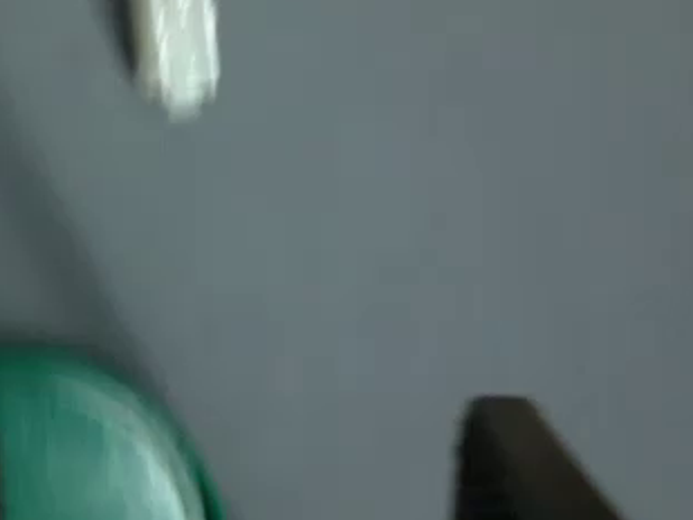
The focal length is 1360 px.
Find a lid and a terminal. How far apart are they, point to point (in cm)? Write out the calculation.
Lid: at (90, 503), depth ≈ 26.9 cm
Terminal: at (176, 21), depth ≈ 25.2 cm
Offset in the image plane ≈ 9.5 cm
Depth offset = 26.9 - 25.2 = 1.7 cm
Total distance = sqrt(offset in the image plane^2 + depth offset^2) = sqrt(9.5^2 + 1.7^2) = 9.7 cm
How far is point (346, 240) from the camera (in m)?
0.277
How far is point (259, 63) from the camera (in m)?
0.267
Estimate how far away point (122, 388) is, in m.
0.269
